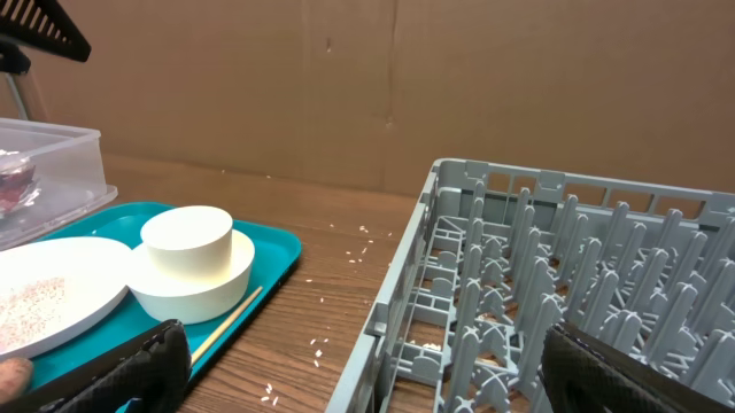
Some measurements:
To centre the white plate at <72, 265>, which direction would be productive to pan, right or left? left
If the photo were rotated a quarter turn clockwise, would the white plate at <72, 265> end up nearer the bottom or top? top
